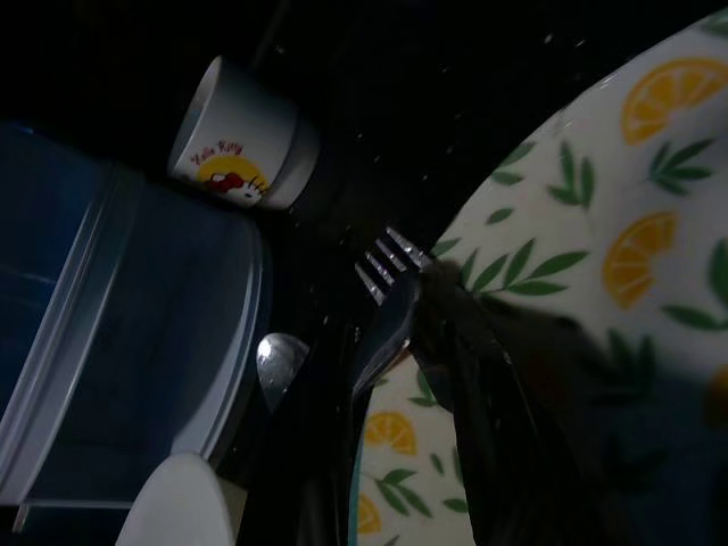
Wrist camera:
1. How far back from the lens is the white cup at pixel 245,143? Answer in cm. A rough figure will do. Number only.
27
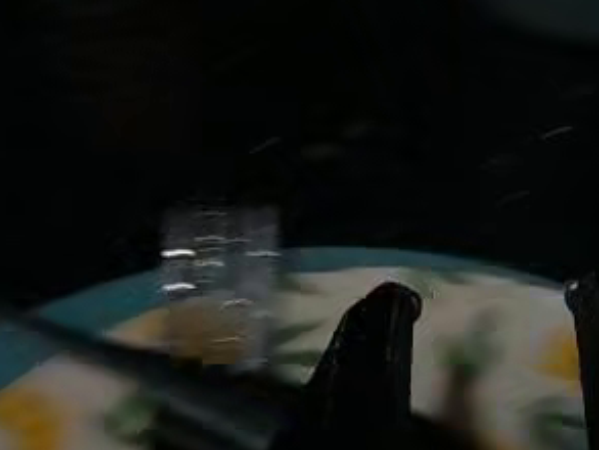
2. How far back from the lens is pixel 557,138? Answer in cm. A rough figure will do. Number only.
26
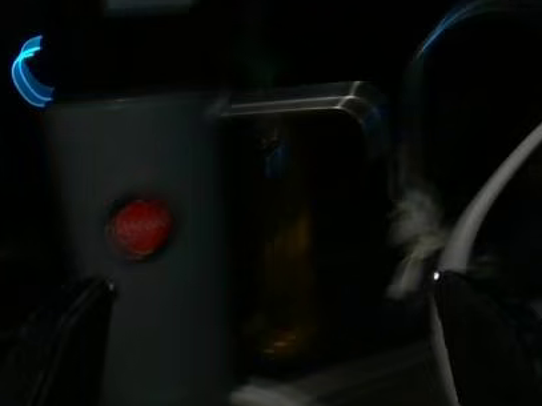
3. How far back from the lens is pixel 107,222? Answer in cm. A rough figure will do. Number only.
40
